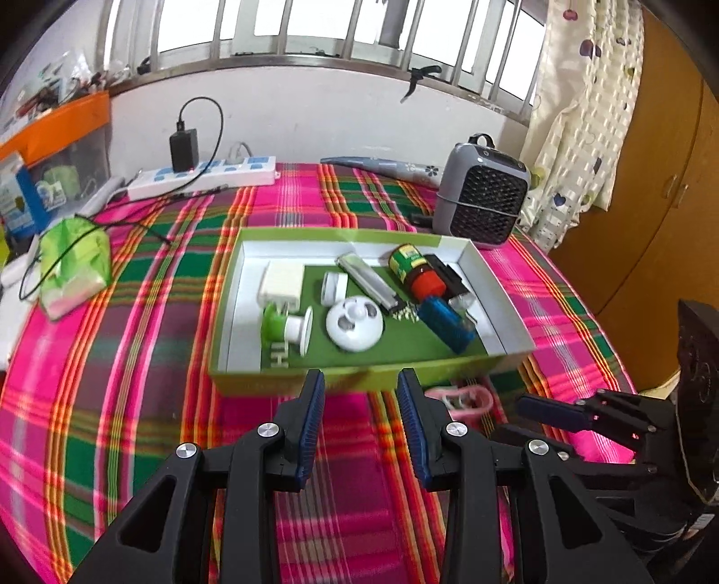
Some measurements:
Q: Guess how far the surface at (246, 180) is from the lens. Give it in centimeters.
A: 36.1 centimeters
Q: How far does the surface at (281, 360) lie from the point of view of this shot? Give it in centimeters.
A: 18.8 centimeters
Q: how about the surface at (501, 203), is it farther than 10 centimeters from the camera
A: yep
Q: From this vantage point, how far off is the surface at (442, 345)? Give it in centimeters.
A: 22.4 centimeters
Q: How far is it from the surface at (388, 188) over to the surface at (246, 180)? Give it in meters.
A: 0.232 meters
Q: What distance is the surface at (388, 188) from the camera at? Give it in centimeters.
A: 43.7 centimeters
